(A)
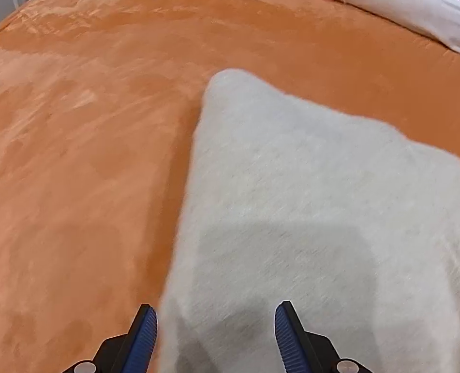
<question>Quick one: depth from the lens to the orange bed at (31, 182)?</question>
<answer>about 23.6 cm</answer>
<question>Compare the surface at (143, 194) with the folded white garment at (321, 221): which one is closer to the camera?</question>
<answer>the folded white garment at (321, 221)</answer>
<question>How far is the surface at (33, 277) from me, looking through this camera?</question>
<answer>about 18.5 cm</answer>
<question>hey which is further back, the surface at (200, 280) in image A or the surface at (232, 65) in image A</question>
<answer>the surface at (232, 65) in image A</answer>
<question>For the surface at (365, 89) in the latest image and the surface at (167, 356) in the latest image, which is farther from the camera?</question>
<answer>the surface at (365, 89) in the latest image</answer>
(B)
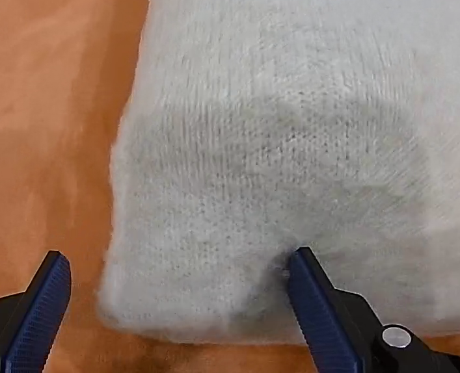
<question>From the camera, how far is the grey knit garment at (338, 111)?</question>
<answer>about 13.0 cm</answer>
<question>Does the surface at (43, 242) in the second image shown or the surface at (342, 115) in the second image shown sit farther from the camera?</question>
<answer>the surface at (43, 242) in the second image shown</answer>
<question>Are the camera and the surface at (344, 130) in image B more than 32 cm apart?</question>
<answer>nope</answer>
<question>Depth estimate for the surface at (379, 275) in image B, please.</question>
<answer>about 13.7 cm</answer>
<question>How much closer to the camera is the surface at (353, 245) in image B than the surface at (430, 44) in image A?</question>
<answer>50.3 cm</answer>
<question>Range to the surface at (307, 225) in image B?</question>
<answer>about 12.8 cm</answer>
